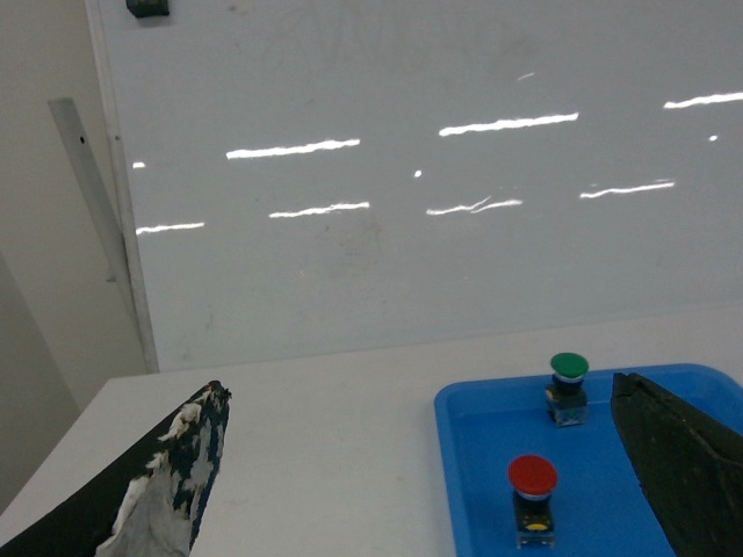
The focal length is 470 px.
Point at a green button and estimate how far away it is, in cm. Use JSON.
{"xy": [569, 364], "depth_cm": 48.0}
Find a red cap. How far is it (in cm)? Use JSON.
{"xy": [532, 475], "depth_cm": 36.2}
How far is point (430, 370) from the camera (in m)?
0.629
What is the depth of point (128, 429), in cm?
58.0
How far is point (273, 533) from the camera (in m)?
0.430
